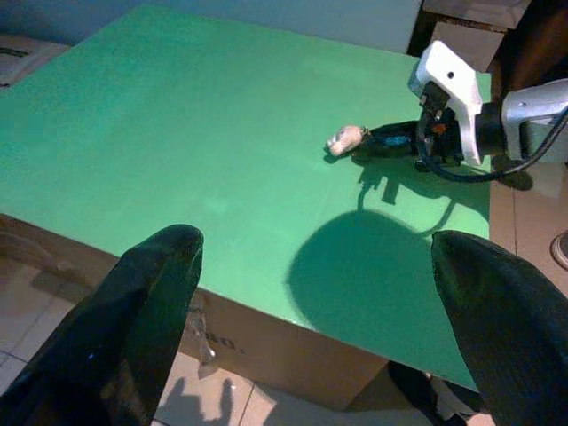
Input: Estimate, in the real 3D scene, the distance from point (x=15, y=208) to point (x=261, y=85).
a: 314 millimetres
b: 133 millimetres
c: 204 millimetres
d: 87 millimetres
Output: a
Input: Estimate, in the real 3D scene, the distance from point (x=287, y=255) to point (x=390, y=185).
a: 139 millimetres
b: 71 millimetres
c: 19 millimetres
d: 37 millimetres
Output: a
Input: Estimate, in the real 3D scene, the distance from point (x=368, y=319) to point (x=297, y=79).
a: 734 millimetres
b: 342 millimetres
Output: b
Input: the camera and point (x=265, y=236) less than 690 millimetres apart?
a: No
b: Yes
Output: b
Input: depth of point (x=368, y=319)
a: 298 millimetres
b: 632 millimetres
Output: a
Input: Checking: how far is point (x=15, y=208) from my camera right now?
a: 344 millimetres
b: 634 millimetres
Output: a
Input: which one is more distant point (x=390, y=185) or point (x=287, y=255)
a: point (x=390, y=185)
b: point (x=287, y=255)
Output: a
